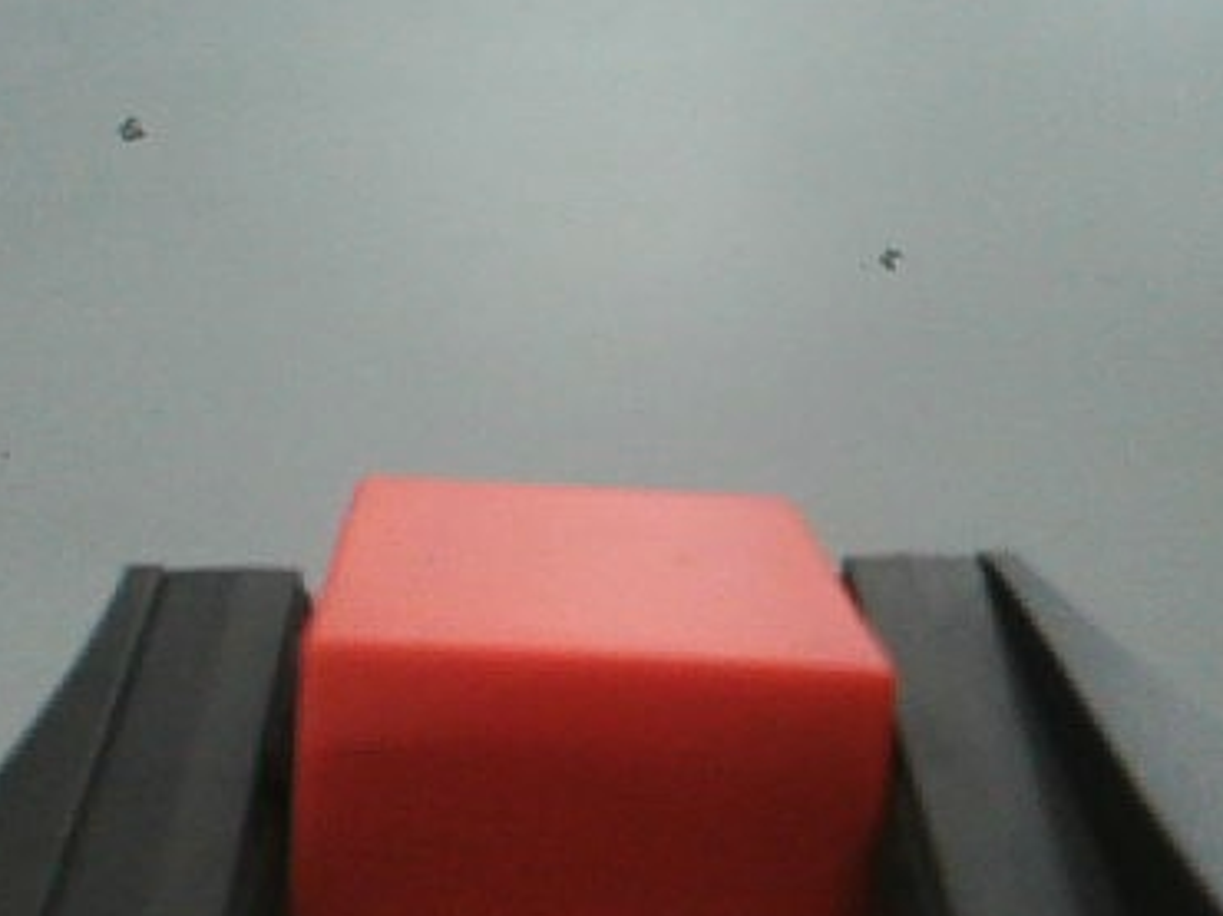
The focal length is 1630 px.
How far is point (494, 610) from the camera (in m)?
0.093
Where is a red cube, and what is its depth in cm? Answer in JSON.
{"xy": [593, 795], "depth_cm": 9.1}
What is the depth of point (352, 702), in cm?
8.9
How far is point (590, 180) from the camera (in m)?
1.555
